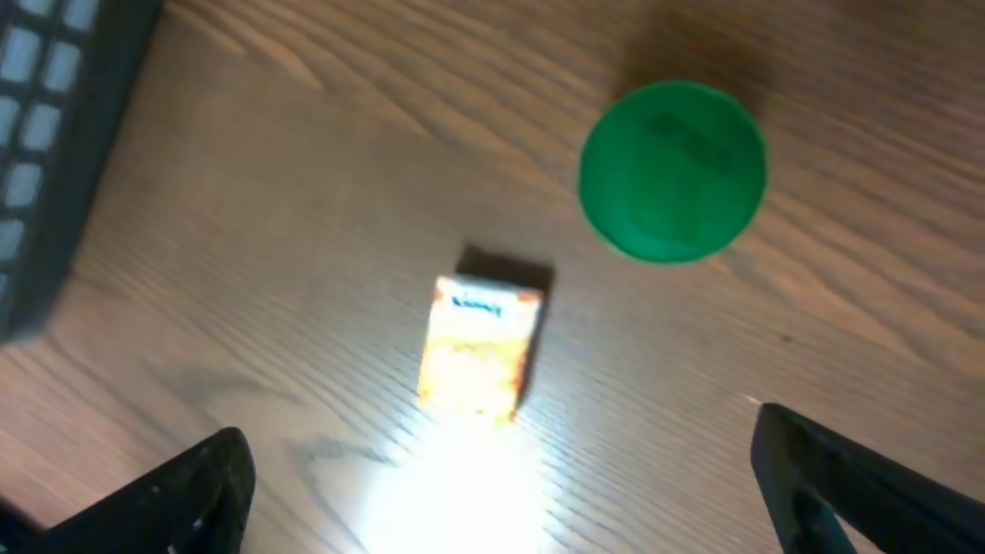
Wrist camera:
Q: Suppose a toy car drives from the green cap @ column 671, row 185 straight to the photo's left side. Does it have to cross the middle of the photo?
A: Yes
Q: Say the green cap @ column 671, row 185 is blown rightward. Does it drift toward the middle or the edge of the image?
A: The edge
